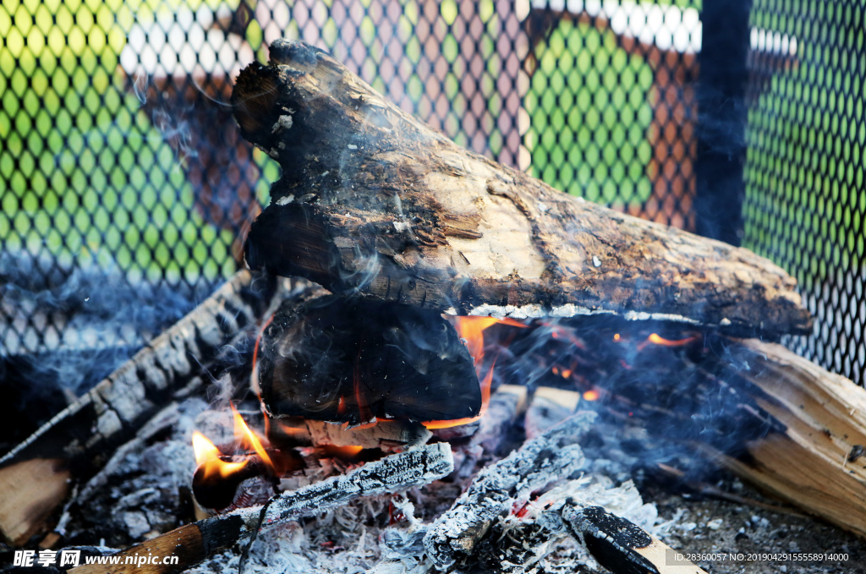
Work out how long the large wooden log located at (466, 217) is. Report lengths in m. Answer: 0.367
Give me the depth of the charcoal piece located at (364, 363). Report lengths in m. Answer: 0.427
